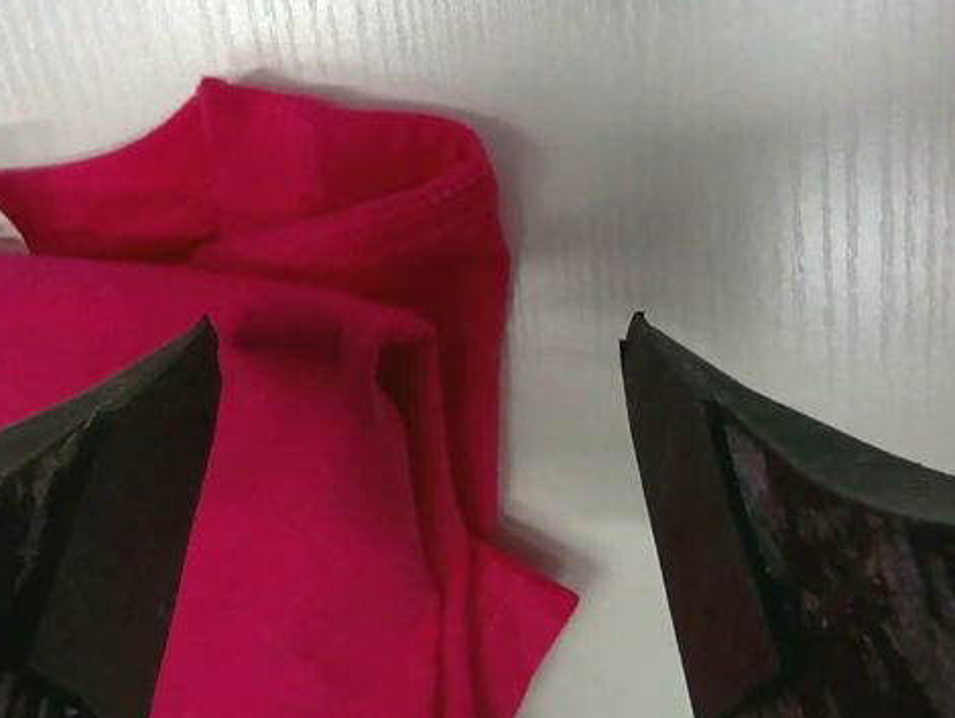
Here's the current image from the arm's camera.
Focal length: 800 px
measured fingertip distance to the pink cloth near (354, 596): 0.08 m
